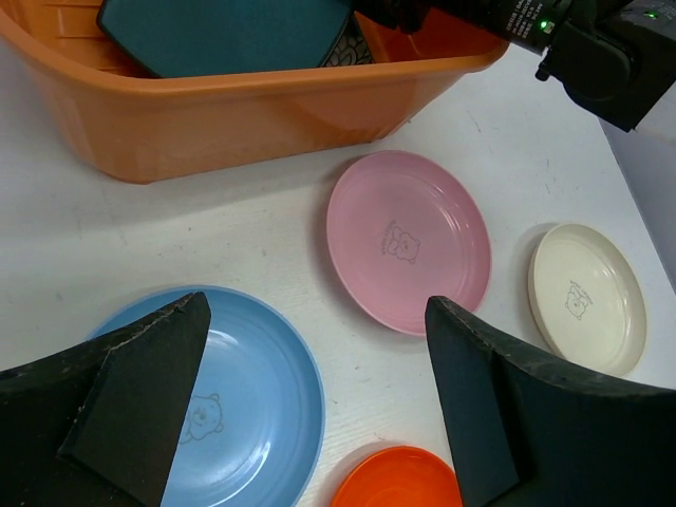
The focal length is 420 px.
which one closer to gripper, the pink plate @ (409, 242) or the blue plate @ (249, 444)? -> the blue plate
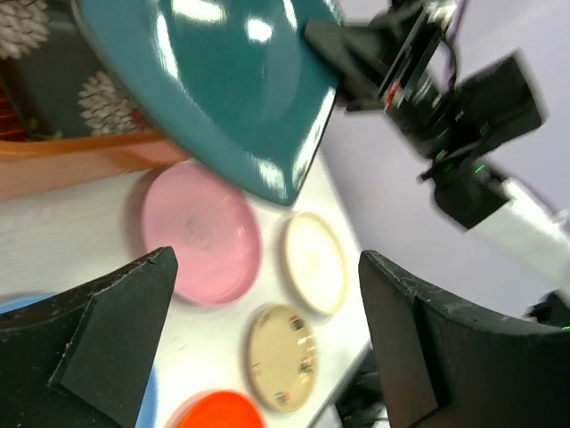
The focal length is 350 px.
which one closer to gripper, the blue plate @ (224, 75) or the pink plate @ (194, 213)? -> the blue plate
